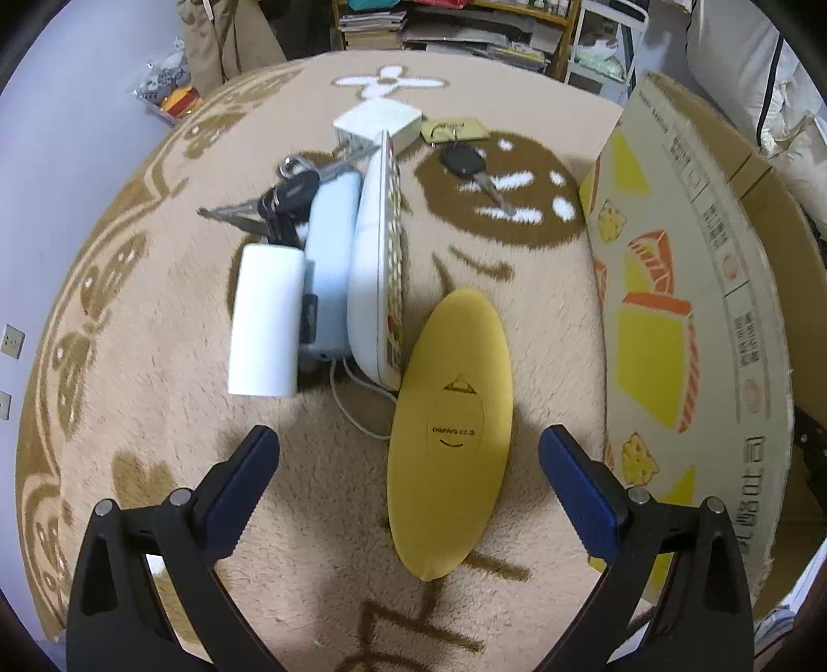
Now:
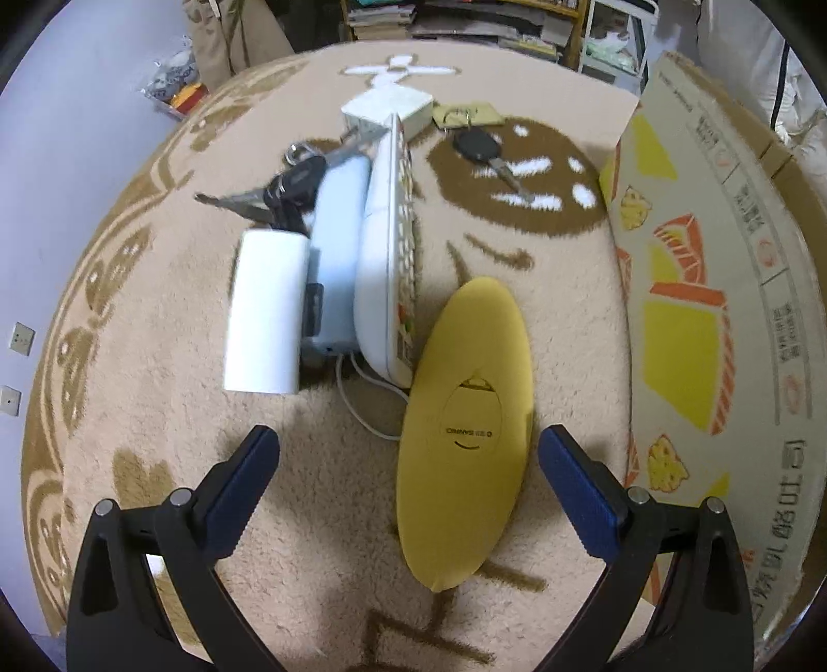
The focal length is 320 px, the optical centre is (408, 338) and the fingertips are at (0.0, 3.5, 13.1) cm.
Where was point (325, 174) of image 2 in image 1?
[319, 189]
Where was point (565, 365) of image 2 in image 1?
[543, 369]
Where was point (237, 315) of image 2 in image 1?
[238, 324]
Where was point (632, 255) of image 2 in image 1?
[608, 266]
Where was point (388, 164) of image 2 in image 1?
[378, 181]
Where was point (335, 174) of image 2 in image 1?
[328, 189]
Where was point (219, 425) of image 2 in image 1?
[219, 427]
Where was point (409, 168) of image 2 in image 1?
[398, 183]
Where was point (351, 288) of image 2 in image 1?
[343, 298]
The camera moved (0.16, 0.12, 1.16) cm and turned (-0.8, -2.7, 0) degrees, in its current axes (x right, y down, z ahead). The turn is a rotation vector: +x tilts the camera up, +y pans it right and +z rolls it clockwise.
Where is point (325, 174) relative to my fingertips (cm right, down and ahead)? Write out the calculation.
In image 1: (319, 189)
Lens distortion: too large to triangulate
Depth by eye: about 15.2 cm
Right of the camera: about -4.5 cm
Down from the camera: about -8.8 cm
From the fingertips = (right, down, depth) - fingertips = (-4.5, -8.8, 15.2) - (0.0, 3.5, 13.1) = (-4.5, -12.3, 2.1) cm
Is that point where the fingertips would close? no
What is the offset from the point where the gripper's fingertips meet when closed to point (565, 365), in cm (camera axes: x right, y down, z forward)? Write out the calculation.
In image 1: (543, 369)
Lens distortion: small
Without the rotation = (543, 369) rotated by (0.8, 2.7, 0) degrees = (561, 365)
Parallax in x = 561 - 565 = -4 px, too small to triangulate
Depth by eye: about 13.9 cm
Right of the camera: about 7.5 cm
Down from the camera: about 1.3 cm
From the fingertips = (right, down, depth) - fingertips = (7.5, 1.3, 13.9) - (0.0, 3.5, 13.1) = (7.5, -2.2, 0.8) cm
Is that point where the fingertips would close? no
